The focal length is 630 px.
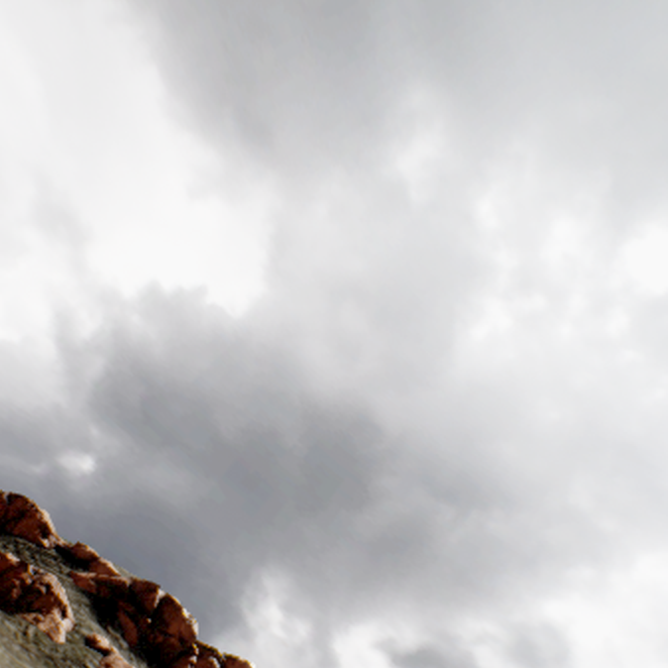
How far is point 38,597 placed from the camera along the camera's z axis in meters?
32.8

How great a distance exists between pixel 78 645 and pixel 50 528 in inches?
658

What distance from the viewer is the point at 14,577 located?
32.8 m

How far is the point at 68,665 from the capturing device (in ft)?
95.1

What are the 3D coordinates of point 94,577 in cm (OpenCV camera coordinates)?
(-1665, 1698, 4095)

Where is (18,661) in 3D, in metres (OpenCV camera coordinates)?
(-14.35, 14.88, 26.20)

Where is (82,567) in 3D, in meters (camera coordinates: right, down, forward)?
(-18.59, 17.34, 43.65)

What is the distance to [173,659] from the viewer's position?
41307 mm

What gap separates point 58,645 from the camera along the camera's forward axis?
99.6ft

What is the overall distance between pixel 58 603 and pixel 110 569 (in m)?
11.2

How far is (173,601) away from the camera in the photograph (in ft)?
145

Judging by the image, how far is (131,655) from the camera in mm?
37101

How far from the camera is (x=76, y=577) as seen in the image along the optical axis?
40.4 meters

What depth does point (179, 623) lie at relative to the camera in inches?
1662
